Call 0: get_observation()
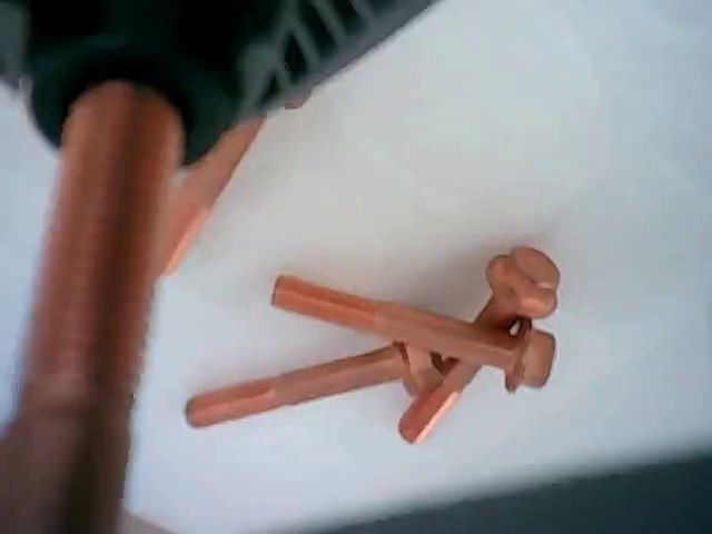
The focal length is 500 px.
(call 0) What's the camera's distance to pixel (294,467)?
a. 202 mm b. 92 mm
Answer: a.
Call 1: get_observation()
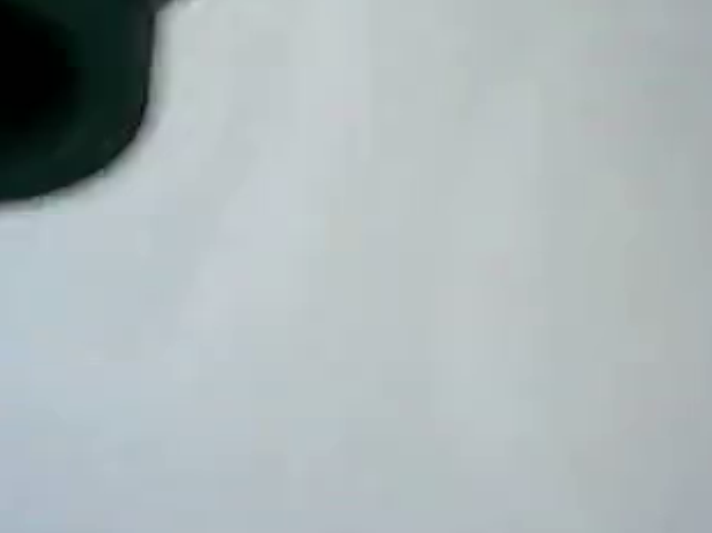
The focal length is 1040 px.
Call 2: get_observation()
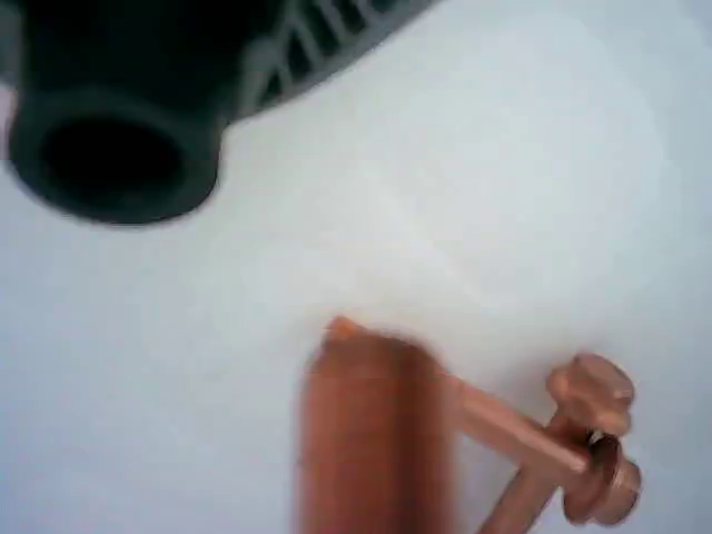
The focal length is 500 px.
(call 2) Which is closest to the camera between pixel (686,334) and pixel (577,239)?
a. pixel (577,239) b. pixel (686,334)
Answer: b.
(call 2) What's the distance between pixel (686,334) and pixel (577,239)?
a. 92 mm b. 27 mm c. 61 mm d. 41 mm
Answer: a.
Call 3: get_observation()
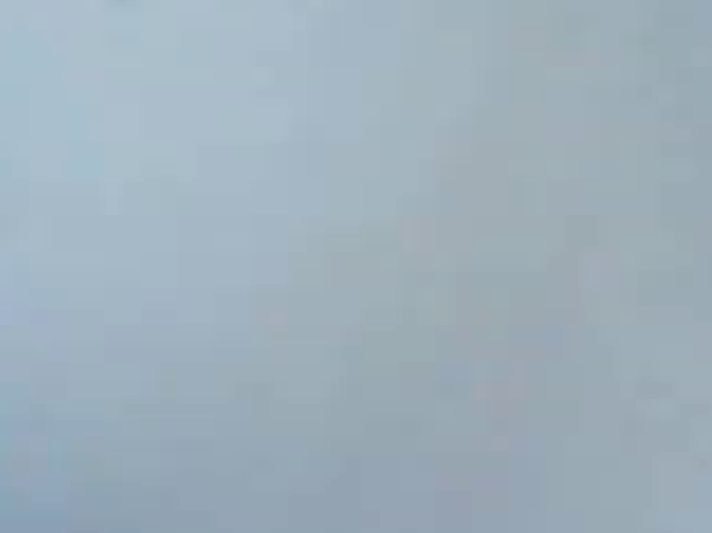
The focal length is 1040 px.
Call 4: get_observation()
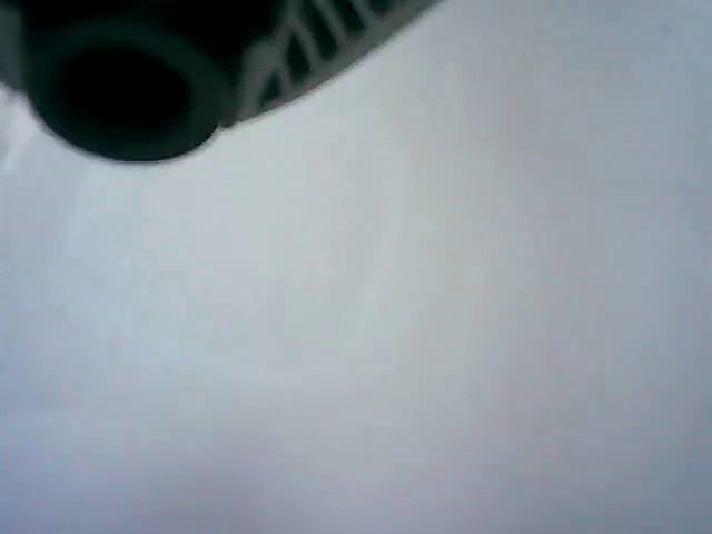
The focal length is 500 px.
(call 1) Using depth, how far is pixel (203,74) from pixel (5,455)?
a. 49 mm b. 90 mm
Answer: b.
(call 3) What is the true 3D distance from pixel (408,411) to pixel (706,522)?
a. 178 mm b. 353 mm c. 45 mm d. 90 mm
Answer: d.
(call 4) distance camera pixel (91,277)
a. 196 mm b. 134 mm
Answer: a.
